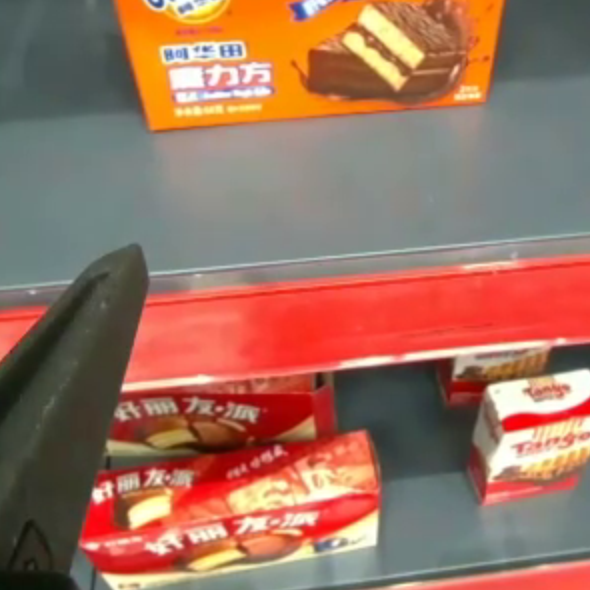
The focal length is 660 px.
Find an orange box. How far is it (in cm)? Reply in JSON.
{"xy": [293, 23], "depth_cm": 29.8}
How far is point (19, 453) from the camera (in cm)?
7.8
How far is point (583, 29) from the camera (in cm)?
40.9
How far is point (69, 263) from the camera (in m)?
0.27
